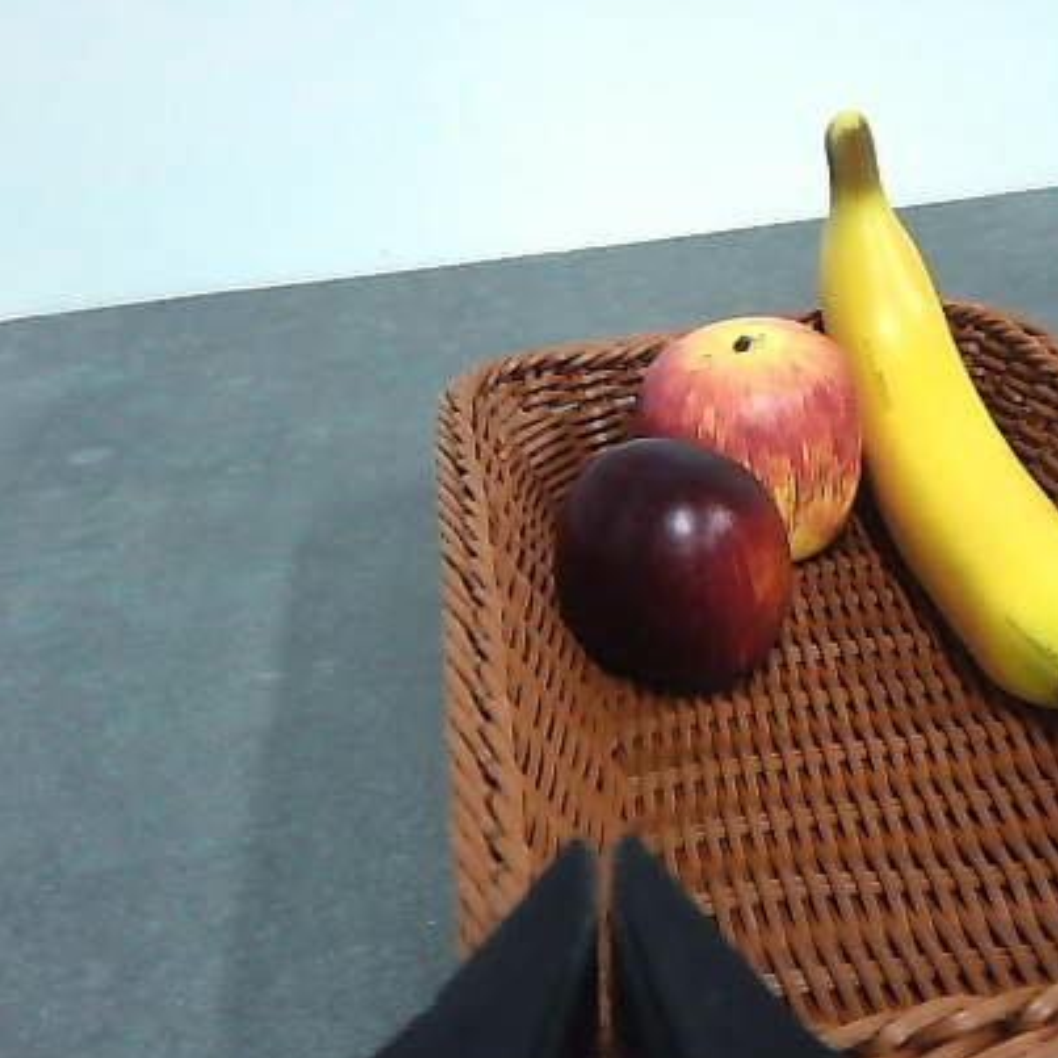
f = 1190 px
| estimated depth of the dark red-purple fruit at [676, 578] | 30 cm |
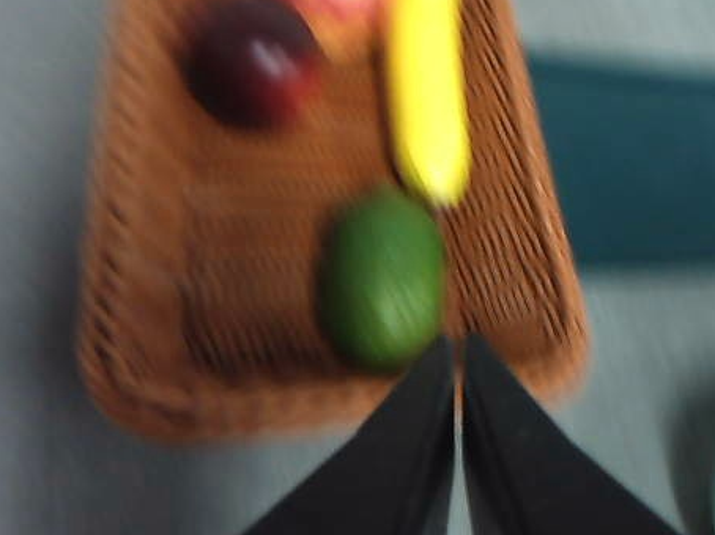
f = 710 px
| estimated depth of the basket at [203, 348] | 30 cm |
